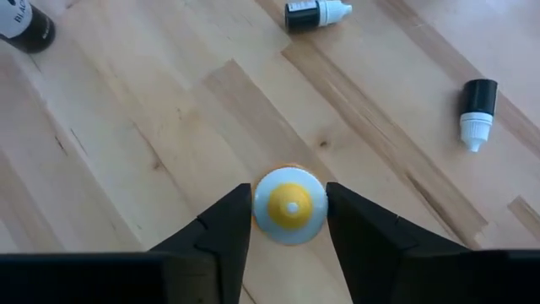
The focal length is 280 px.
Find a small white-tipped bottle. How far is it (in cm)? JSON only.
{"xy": [481, 88], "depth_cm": 17.9}
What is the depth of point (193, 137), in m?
0.199
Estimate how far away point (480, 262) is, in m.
0.038
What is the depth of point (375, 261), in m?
0.067
